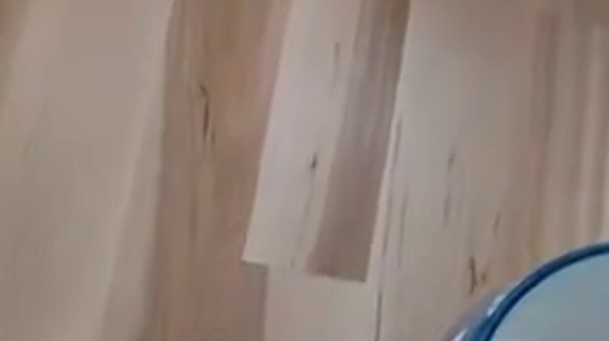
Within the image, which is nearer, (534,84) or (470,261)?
(470,261)

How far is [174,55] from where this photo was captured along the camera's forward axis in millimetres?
292

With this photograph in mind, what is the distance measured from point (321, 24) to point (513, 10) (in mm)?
73

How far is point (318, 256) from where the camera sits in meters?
0.273

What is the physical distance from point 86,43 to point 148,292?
0.321ft

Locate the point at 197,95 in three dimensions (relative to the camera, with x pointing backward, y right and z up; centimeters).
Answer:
(-28.8, -4.0, 2.7)

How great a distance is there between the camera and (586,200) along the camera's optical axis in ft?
0.934

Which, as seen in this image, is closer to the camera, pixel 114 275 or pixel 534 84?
pixel 114 275

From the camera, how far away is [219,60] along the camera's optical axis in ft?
0.959

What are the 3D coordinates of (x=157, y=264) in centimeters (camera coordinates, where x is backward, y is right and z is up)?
(-26.8, -5.2, -3.3)

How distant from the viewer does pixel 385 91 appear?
29.3cm

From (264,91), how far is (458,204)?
0.082m

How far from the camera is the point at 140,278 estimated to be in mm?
267

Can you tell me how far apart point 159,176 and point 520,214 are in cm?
13.1

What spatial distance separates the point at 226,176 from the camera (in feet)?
0.917

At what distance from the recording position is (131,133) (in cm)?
28.2

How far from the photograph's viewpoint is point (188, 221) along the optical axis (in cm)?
27.4

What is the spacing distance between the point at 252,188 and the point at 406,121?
0.062 m

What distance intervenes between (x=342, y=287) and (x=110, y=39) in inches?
5.02

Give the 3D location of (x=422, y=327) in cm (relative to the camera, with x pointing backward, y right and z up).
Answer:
(-26.8, 4.1, -5.5)
